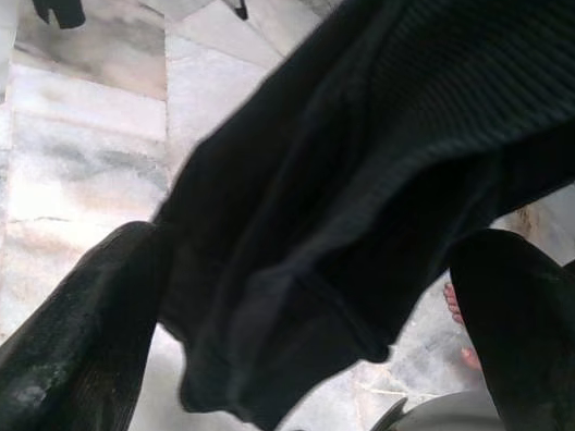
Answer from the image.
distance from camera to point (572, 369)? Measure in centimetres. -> 6.1 centimeters
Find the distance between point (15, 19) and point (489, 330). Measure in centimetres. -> 113.3 centimeters
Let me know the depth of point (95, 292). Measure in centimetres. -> 6.5 centimeters
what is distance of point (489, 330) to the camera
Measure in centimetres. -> 8.4 centimeters
